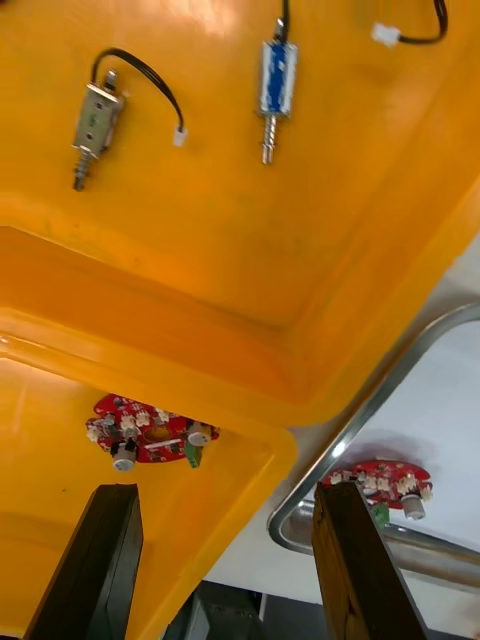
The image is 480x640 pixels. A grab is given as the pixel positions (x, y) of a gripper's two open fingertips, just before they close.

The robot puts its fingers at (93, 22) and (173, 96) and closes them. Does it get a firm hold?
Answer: No

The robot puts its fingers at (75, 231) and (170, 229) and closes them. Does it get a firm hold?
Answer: No

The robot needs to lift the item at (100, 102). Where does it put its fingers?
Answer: [[60, 116], [129, 155]]

